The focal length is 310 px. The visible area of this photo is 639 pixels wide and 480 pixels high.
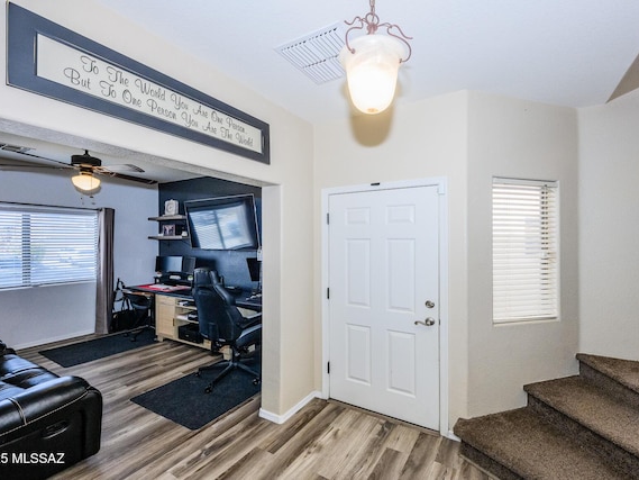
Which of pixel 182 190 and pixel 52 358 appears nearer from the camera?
pixel 52 358

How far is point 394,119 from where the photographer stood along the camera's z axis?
256cm

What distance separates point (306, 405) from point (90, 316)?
4.16 metres

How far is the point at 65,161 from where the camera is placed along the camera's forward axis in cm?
417

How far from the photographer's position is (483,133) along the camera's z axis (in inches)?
90.1

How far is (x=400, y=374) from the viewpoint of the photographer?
8.38ft

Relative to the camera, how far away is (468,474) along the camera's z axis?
1.99 metres

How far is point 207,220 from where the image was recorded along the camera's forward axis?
469cm

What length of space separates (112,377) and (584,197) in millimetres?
4892

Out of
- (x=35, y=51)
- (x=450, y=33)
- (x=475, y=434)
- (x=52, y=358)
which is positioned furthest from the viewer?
(x=52, y=358)

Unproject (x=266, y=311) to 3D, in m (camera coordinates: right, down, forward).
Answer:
(-0.45, 0.61, 2.69)

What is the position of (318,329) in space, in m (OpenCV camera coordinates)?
(-0.01, 0.84, 2.94)

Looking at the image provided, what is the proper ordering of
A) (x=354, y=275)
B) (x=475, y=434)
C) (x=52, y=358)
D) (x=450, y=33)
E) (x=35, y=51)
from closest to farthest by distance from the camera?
1. (x=35, y=51)
2. (x=450, y=33)
3. (x=475, y=434)
4. (x=354, y=275)
5. (x=52, y=358)

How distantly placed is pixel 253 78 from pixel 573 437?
3218 millimetres

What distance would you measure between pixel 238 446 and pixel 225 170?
197 cm

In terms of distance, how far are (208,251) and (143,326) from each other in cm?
190

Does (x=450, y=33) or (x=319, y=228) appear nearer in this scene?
(x=450, y=33)

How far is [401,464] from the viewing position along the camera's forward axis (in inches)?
81.9

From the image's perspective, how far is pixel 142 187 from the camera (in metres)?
5.57

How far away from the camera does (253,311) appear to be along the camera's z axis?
4.08 m

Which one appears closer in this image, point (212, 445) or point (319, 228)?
point (212, 445)

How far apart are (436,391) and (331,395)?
971 millimetres

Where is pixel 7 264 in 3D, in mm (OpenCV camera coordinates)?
(-4197, 332, 4306)
